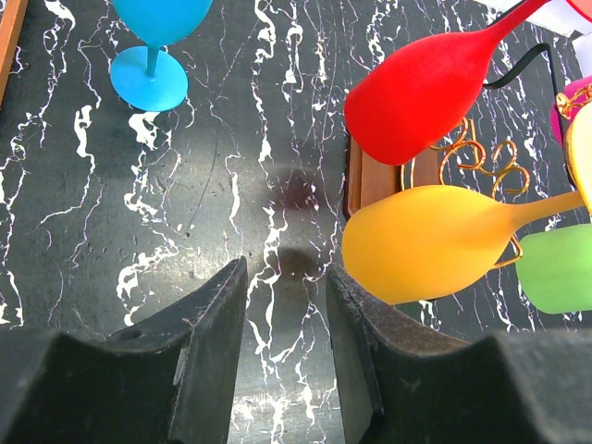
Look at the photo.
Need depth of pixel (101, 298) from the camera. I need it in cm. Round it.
About 30 centimetres.
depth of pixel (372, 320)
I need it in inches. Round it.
Looks like 3 inches.
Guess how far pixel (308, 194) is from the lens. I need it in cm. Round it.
Around 41 centimetres.
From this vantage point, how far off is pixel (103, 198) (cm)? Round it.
32 centimetres.
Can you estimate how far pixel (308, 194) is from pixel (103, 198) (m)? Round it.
It comes to 0.21 metres.
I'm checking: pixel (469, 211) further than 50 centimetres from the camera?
No
